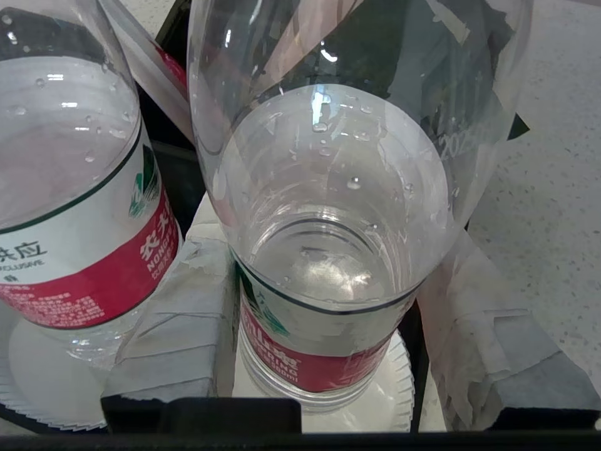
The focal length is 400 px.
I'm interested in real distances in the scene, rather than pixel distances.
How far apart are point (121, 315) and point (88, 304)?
1.6 centimetres

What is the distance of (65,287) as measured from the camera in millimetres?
113

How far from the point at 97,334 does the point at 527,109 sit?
304mm

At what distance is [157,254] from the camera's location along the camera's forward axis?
5.40 inches

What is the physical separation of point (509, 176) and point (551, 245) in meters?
0.05

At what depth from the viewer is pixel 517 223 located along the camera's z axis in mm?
244

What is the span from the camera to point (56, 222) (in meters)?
0.10

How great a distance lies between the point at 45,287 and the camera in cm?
11.0

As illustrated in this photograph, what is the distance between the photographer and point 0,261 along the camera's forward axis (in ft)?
0.32

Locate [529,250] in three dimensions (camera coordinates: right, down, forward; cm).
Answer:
(13.4, 1.5, 23.9)

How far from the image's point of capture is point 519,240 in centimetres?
23.9

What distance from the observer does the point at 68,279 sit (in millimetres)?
111

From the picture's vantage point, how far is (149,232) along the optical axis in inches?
5.02

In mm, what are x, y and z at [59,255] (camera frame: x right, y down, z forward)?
(-63, 8, 103)

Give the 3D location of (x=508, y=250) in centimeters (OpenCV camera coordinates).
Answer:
(12.0, 1.4, 23.6)
